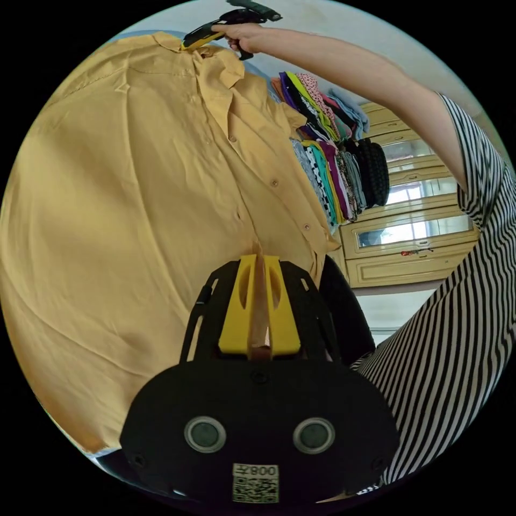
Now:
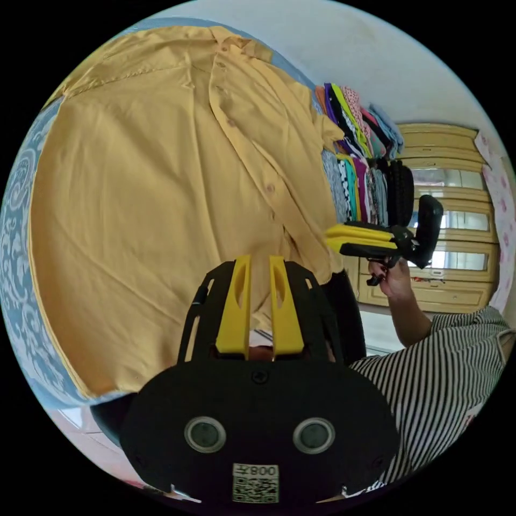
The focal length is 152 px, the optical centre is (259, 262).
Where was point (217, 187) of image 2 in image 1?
[156, 191]
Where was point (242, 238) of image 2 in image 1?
[199, 250]
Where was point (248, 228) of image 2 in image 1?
[205, 235]
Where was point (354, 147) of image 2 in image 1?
[319, 131]
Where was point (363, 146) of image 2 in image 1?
[328, 129]
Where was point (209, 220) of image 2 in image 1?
[150, 235]
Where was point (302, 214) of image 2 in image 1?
[274, 207]
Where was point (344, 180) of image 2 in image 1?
[314, 166]
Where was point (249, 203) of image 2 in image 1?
[201, 203]
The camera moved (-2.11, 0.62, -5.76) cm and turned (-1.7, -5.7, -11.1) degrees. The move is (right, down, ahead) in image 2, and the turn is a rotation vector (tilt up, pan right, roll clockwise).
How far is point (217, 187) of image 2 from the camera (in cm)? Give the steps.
In image 1: (156, 191)
Lens distortion: too large to triangulate
Estimated depth ≈ 19.4 cm
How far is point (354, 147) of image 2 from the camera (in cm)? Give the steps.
In image 1: (319, 131)
Lens distortion: too large to triangulate
Estimated depth ≈ 53.2 cm
